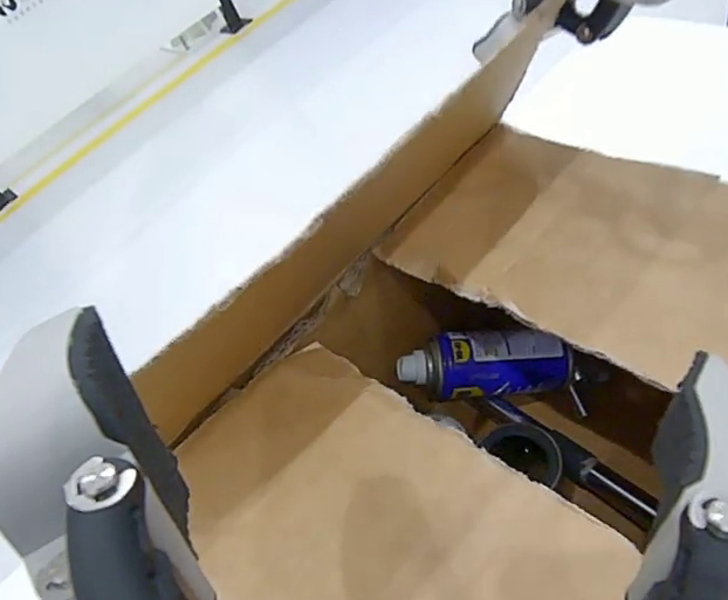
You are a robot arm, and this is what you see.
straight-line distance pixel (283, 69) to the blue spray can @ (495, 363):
8.2 ft
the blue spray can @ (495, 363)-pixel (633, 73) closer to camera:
The blue spray can @ (495, 363)
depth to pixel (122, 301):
6.0 ft
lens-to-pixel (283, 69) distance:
8.4 ft
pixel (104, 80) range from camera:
8.9 ft
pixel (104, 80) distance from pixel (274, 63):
2.6 ft
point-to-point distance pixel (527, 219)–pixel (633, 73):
1.4 ft
